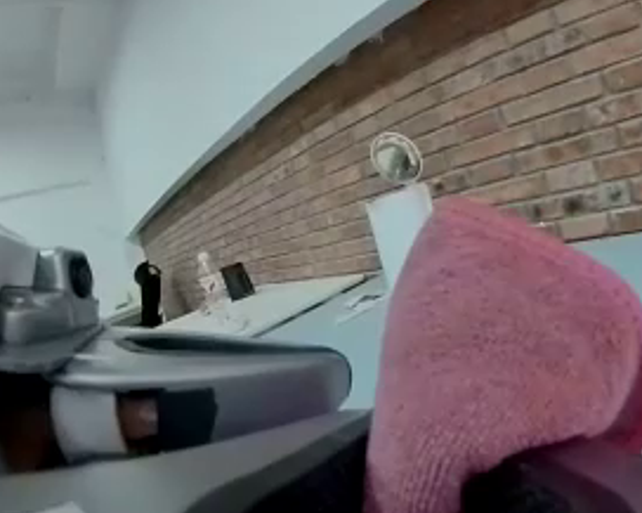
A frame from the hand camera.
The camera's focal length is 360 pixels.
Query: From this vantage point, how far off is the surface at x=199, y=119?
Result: Roughly 161.9 centimeters.
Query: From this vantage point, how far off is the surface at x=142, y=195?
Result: Roughly 265.5 centimeters.
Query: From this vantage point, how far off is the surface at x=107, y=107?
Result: Roughly 311.8 centimeters.
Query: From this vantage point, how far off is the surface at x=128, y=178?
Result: Roughly 290.0 centimeters.
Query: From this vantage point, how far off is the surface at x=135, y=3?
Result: Roughly 207.0 centimeters.
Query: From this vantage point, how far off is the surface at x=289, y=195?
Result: Roughly 144.7 centimeters.
